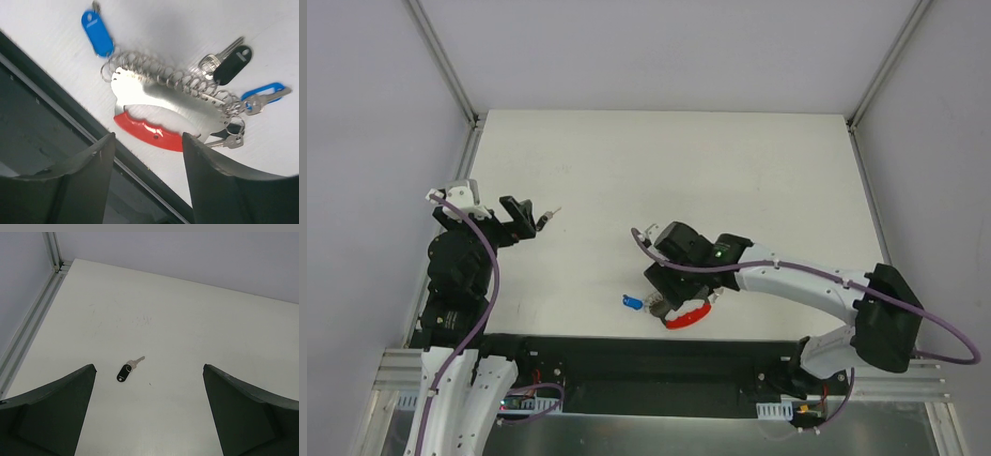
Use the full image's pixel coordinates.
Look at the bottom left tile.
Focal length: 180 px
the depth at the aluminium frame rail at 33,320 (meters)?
0.509 meters
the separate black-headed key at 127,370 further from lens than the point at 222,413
yes
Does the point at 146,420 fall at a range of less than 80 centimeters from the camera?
yes
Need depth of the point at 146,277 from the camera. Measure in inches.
25.3 inches
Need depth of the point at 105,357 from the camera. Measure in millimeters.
451 millimeters
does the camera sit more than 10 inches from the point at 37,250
yes
